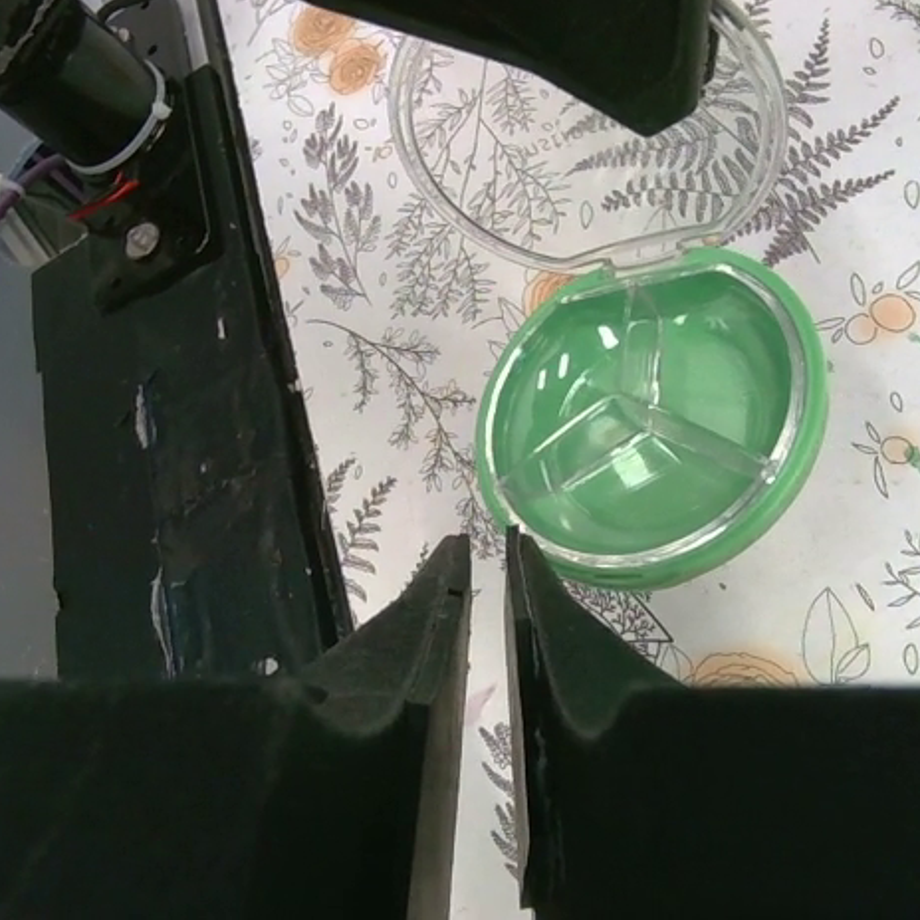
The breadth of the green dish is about 71 mm.
